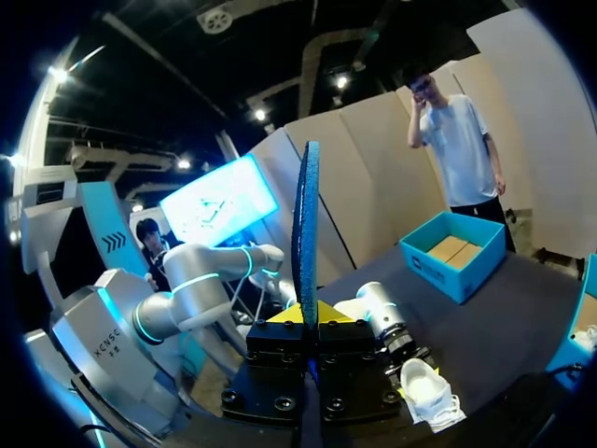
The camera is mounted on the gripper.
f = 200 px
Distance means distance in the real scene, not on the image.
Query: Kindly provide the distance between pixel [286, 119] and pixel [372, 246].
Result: 12 ft
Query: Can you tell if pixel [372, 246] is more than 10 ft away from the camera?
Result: No
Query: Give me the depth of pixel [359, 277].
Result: 3 ft
